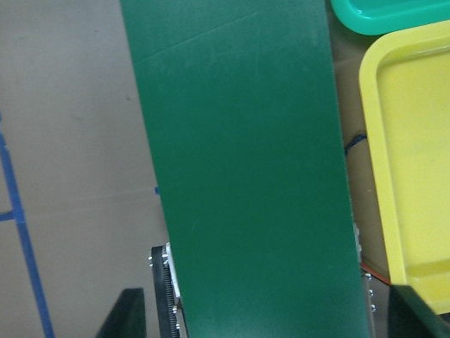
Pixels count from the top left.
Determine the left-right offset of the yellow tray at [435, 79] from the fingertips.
17.2 cm to the right
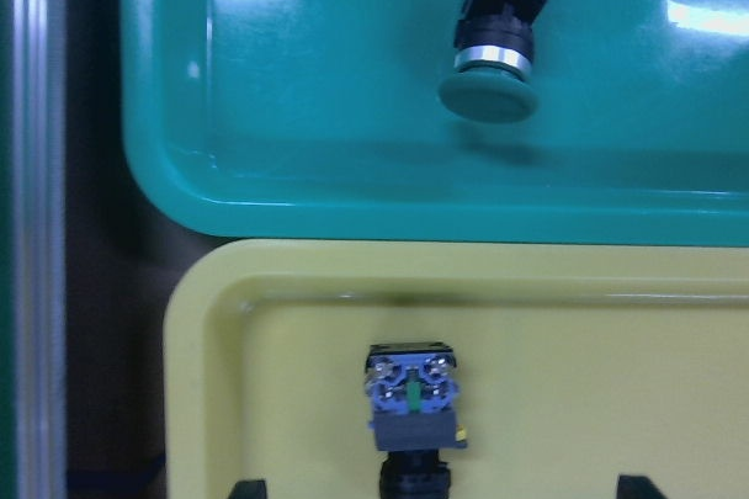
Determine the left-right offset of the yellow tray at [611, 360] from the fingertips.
8.3 cm to the right
